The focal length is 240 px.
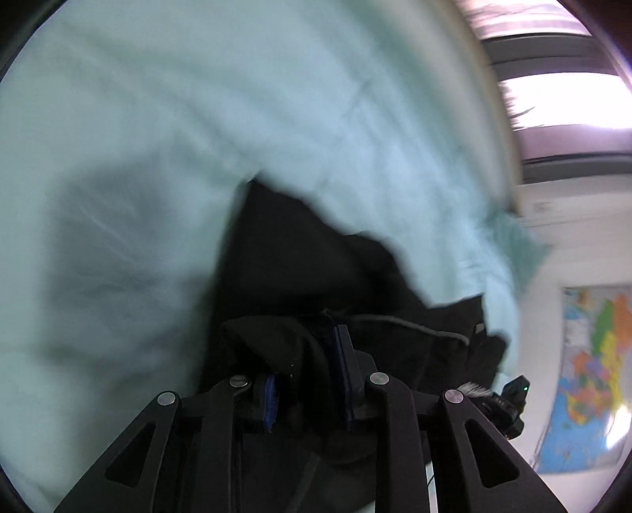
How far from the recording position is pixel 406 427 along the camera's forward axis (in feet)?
0.161

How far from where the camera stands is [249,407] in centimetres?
6.5

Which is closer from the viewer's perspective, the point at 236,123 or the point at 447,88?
the point at 236,123

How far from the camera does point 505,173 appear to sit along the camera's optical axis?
2.251ft

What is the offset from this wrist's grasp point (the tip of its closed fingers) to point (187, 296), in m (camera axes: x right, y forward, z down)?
(-0.089, 0.029, -0.015)

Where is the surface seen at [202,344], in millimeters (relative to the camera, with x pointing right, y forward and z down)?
(-82, 166, 57)

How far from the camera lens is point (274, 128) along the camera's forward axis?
20.5cm

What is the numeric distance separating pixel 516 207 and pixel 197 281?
1263 mm

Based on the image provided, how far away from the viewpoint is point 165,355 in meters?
0.145

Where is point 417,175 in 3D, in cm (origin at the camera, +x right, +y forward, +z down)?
(21.5, 43.4, -19.3)

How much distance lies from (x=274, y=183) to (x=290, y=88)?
11.7 centimetres

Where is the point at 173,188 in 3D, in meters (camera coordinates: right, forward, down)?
(-0.100, 0.149, -0.059)

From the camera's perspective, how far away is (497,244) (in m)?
0.826

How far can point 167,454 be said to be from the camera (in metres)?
0.039

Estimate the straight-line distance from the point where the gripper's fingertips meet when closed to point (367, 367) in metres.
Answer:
0.053

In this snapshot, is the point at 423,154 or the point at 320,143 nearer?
the point at 320,143

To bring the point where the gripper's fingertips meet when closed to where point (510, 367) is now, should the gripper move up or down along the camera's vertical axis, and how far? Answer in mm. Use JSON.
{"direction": "down", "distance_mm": 337}

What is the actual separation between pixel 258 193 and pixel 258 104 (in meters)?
0.094

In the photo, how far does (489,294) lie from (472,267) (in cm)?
13.4

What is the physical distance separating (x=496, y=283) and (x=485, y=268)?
0.267ft

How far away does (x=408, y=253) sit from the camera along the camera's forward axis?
39.1 cm

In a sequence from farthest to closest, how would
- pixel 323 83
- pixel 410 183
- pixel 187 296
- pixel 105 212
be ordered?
1. pixel 410 183
2. pixel 323 83
3. pixel 187 296
4. pixel 105 212

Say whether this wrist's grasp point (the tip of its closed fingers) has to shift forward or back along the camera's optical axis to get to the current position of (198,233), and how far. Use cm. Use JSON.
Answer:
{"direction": "forward", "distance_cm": 3.4}

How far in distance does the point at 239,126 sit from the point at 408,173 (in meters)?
0.337

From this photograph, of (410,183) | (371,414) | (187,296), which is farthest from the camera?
(410,183)

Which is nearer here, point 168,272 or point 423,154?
point 168,272

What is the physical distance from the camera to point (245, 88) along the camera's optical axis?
175 mm
